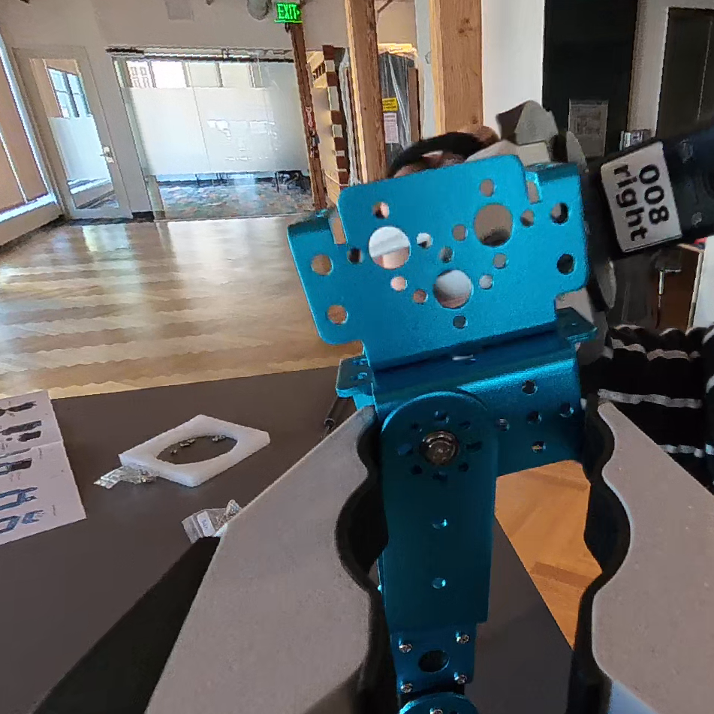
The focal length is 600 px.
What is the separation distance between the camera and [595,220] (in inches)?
10.19

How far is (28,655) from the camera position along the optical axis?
482 mm

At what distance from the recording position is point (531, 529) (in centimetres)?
219.8

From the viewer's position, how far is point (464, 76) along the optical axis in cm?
265.3

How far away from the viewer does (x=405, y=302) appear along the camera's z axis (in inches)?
4.62

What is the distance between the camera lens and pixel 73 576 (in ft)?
1.859

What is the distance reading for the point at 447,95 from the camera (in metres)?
2.664

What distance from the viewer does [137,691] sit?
0.072 metres
